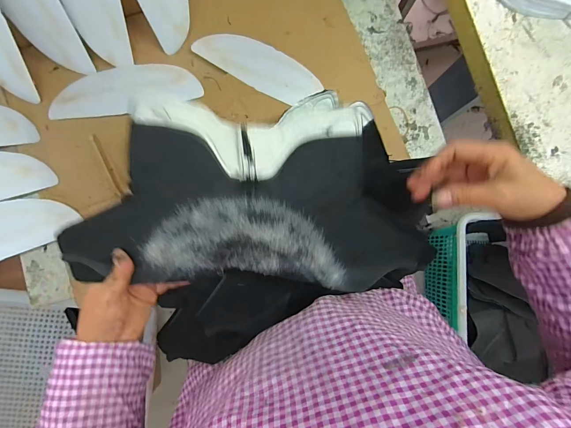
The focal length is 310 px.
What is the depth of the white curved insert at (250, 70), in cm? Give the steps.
Edges: (208, 35), (310, 95)
Physical size ≈ 17.9 cm
Size in pixels = √((310 - 208)² + (95 - 35)²) = 118 px
Distance = focal length × physical size / size in pixels = 310 × 17.9 / 118 = 47.0 cm
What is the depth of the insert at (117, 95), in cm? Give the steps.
Edges: (48, 110), (201, 84)
Physical size ≈ 22.0 cm
Size in pixels = √((201 - 48)² + (110 - 84)²) = 155 px
Distance = focal length × physical size / size in pixels = 310 × 22.0 / 155 = 44.0 cm
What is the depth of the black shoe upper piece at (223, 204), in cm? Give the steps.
Edges: (57, 237), (435, 251)
Physical size ≈ 43.3 cm
Size in pixels = √((435 - 57)² + (251 - 237)²) = 378 px
Distance = focal length × physical size / size in pixels = 310 × 43.3 / 378 = 35.5 cm
